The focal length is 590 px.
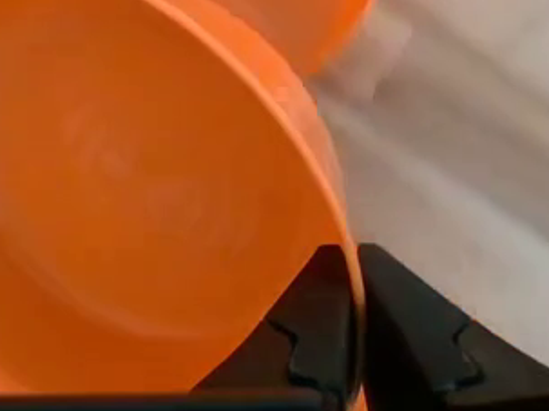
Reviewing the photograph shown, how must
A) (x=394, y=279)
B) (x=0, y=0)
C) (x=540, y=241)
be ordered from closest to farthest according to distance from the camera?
1. (x=394, y=279)
2. (x=0, y=0)
3. (x=540, y=241)

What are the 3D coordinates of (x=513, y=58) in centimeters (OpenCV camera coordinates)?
(10.2, -6.2, 24.1)

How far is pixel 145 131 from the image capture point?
13.7 centimetres

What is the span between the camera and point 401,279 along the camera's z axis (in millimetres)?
88

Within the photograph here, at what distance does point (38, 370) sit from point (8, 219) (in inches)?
1.51

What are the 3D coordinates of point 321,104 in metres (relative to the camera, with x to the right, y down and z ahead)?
(0.021, -0.045, 0.257)

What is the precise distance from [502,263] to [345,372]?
20.3 cm

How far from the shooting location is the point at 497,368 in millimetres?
62

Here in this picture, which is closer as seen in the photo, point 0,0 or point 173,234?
point 0,0

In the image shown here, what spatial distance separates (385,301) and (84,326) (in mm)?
102

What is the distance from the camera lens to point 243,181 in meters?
0.135

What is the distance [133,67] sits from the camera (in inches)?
5.10

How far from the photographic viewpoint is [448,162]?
9.79 inches

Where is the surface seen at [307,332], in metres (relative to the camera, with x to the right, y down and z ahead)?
(0.004, 0.015, 0.071)

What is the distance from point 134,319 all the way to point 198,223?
33 millimetres

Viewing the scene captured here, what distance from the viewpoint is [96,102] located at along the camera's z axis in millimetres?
136

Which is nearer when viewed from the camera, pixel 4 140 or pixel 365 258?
pixel 365 258

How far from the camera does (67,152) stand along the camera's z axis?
0.469 ft

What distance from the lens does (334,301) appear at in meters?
0.081

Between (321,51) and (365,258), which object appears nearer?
(365,258)

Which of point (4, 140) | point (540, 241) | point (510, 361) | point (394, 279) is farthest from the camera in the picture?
point (540, 241)

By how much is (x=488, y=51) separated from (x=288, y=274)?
160 millimetres

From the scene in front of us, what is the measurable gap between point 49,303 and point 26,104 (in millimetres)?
53
